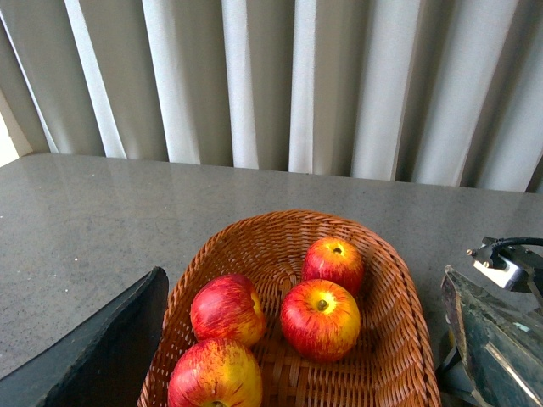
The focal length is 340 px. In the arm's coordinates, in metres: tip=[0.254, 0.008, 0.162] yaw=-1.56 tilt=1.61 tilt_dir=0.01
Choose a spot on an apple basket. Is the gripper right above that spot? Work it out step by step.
Apple basket: pixel (387, 370)
Going straight down, the gripper lands: below the image
Gap right in the image ≈ 0.101 m
Gap up in the image ≈ 0.120 m
Image right, in the arm's axes = (cos(yaw), sin(yaw)) = (cos(-1.56), sin(-1.56)) = (0.011, -1.000)
Image up, in the arm's axes = (-sin(yaw), cos(yaw)) = (1.000, 0.011)
Move = gap right × image right + gap up × image up = 0.101 × (0.011, -1.000) + 0.120 × (1.000, 0.011) = (0.121, -0.100) m
Target = tip + move = (0.254, 0.008) + (0.121, -0.100) = (0.375, -0.092) m
Length of the move = √(0.121² + (-0.100)²) = 0.157 m
Lined up (within 0.02 m)? 0.157 ≥ 0.02, so no
